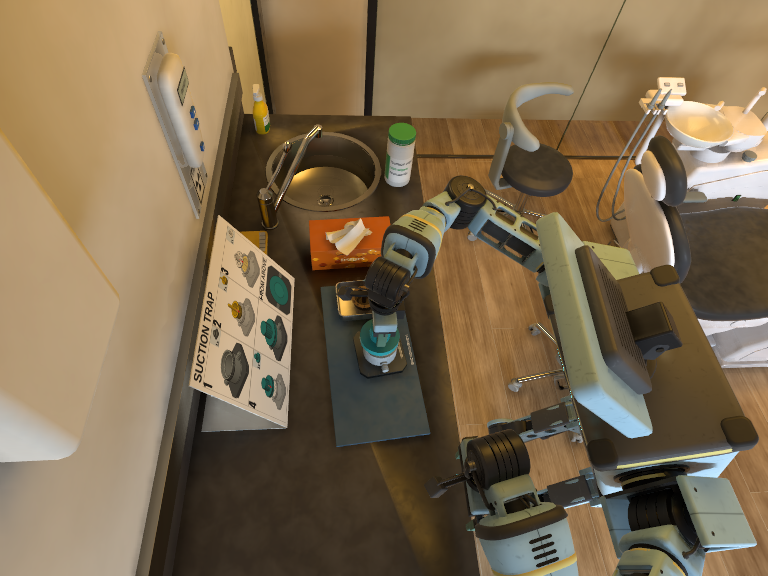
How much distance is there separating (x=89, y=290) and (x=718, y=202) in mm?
2692

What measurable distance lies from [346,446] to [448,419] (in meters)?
0.250

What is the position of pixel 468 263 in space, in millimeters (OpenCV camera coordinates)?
(451, -131, 2561)

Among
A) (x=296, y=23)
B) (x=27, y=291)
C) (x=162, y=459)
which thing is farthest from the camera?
(x=296, y=23)

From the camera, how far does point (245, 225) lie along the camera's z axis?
1.443 meters

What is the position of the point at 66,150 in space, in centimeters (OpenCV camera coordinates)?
(-40.9, -17.7, 61.9)

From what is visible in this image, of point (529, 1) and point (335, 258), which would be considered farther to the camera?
point (529, 1)

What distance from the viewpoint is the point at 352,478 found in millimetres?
1058

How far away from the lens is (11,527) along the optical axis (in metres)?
0.505

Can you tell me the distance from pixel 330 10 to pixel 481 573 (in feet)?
8.055

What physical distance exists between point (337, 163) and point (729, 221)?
1.804 m

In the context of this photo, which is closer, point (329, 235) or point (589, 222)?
point (329, 235)

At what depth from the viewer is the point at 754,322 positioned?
2.056 metres

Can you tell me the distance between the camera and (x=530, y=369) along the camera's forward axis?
223.4cm

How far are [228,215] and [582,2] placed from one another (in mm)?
1999

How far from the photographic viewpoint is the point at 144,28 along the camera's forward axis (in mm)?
877

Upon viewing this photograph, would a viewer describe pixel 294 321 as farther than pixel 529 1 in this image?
No

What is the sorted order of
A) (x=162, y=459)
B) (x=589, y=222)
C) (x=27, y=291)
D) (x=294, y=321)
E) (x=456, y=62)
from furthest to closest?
1. (x=589, y=222)
2. (x=456, y=62)
3. (x=294, y=321)
4. (x=162, y=459)
5. (x=27, y=291)

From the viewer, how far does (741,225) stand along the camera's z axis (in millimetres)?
2166

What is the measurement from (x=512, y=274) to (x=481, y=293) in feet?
0.728

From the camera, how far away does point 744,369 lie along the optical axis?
230.8 cm

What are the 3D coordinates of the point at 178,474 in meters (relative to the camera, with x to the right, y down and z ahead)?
(-0.408, 0.370, 0.953)

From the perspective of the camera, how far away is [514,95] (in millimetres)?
2144
